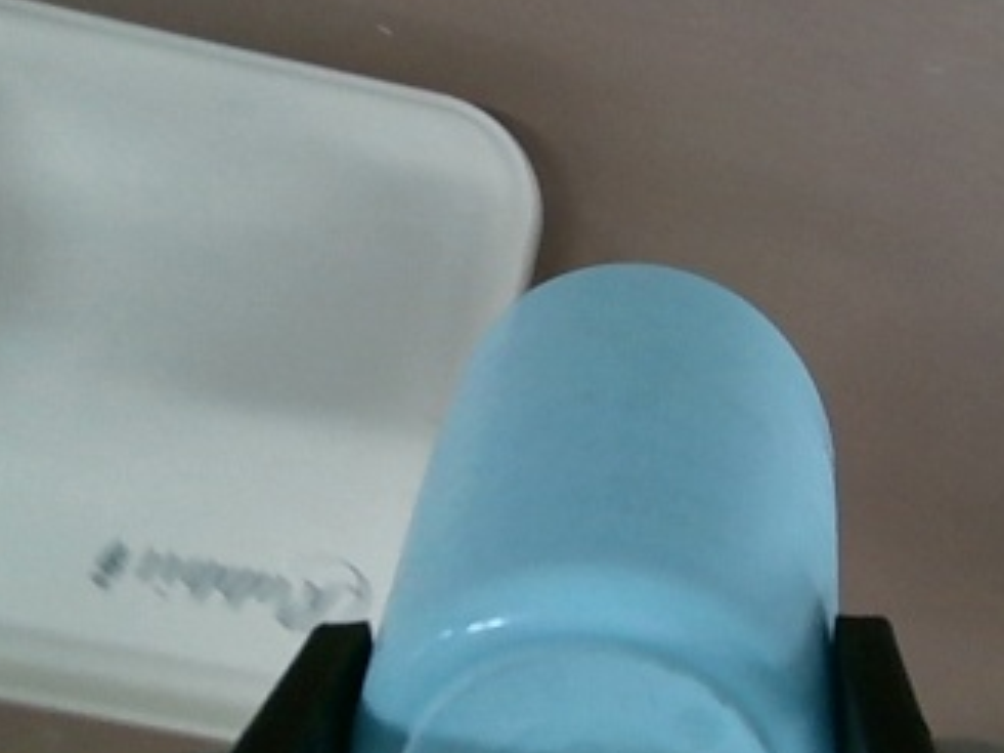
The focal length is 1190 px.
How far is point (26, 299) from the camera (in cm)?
36.1
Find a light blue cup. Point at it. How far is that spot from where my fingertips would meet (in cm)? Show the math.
Where the fingertips would meet: pixel (604, 672), depth ≈ 16.4 cm
Light blue cup: pixel (597, 717), depth ≈ 13.3 cm
Forward = object depth - fingertip depth = 13.3 - 16.4 = -3.1 cm
Right of the fingertips ≈ 0.1 cm
Down from the fingertips ≈ -0.7 cm
Distance = sqrt(forward^2 + right^2 + down^2) = sqrt((-3.1)^2 + 0.1^2 + (-0.7)^2) = 3.2 cm
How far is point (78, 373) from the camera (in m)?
0.366
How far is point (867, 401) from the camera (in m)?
0.379
